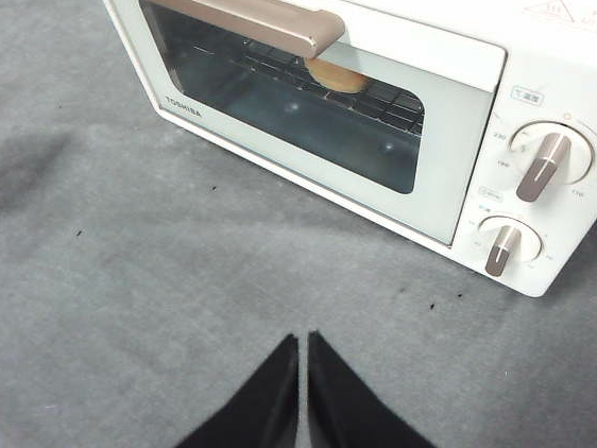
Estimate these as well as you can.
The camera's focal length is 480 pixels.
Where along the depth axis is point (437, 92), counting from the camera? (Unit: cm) Estimated at 24.7 cm.
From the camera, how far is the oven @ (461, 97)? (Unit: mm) Roughly 239 mm.
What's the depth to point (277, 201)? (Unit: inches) That's 16.7 in.
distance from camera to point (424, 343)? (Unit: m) I'd estimate 0.339 m.
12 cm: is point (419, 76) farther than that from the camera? yes
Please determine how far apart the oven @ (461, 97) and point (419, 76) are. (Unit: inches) About 0.9 in apart.
